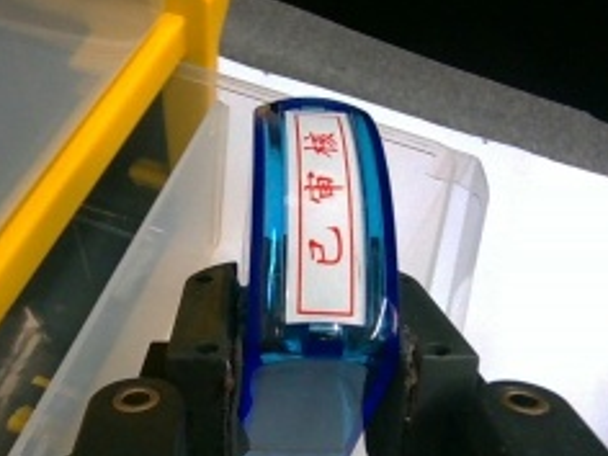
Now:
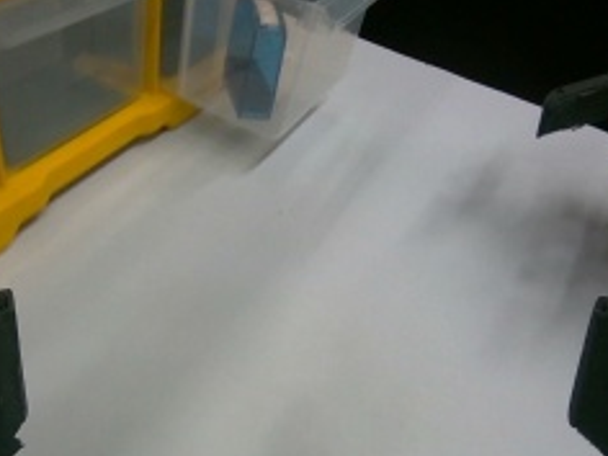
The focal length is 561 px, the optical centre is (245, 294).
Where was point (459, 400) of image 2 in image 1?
out of view
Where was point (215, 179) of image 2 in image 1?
out of view
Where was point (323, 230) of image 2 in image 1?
out of view
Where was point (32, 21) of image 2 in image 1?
out of view
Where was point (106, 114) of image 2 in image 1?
out of view
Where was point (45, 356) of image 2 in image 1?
out of view
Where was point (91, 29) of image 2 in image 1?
out of view
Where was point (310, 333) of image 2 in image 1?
out of view
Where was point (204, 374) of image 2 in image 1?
out of view
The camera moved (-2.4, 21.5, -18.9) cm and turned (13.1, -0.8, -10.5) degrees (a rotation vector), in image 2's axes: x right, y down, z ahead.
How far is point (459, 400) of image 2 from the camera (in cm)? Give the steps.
Match in image 1: out of view, so can't triangulate
Depth ≈ 25.3 cm
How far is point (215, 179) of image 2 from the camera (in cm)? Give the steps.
Match in image 1: out of view, so can't triangulate
Depth ≈ 33.5 cm
